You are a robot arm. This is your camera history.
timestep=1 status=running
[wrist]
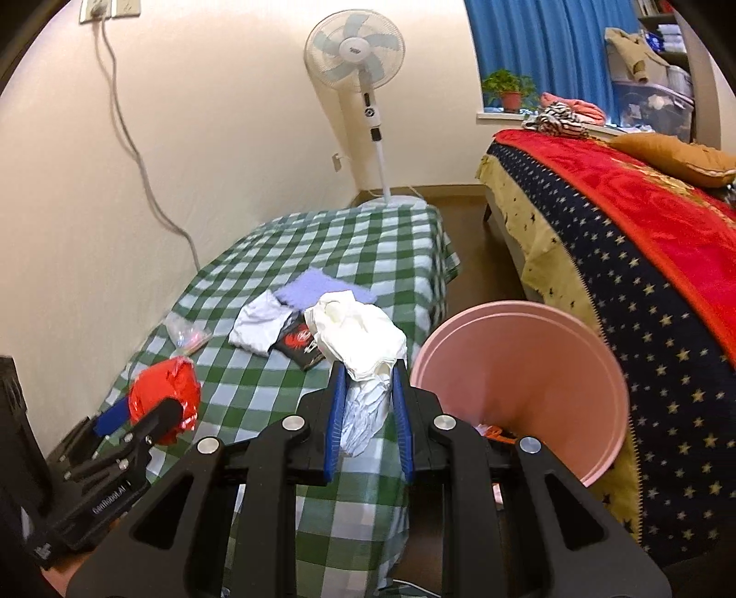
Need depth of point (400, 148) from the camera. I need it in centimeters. 141.3 centimetres
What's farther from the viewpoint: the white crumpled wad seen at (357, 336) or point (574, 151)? point (574, 151)
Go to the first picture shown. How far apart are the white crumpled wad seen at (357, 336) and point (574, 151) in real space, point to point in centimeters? 69.7 centimetres
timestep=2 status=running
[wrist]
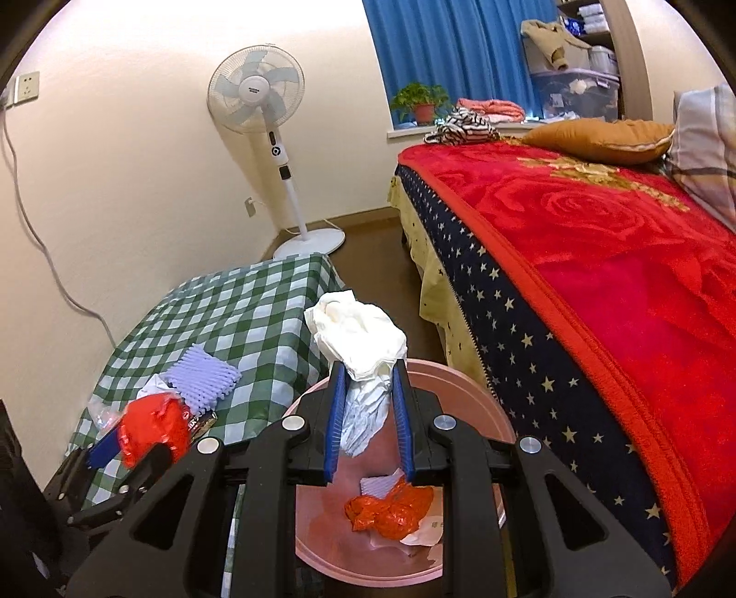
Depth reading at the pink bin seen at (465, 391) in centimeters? 28.7 centimetres
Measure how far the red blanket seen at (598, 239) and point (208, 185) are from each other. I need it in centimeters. 118.9 centimetres
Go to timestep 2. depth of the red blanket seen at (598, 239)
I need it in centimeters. 19.3 centimetres
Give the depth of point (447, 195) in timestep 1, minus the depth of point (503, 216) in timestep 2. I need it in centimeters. 126.6 centimetres
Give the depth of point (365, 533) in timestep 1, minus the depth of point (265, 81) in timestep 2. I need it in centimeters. -68.7 centimetres
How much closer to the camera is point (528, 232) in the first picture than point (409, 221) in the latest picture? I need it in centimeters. 24.0 centimetres
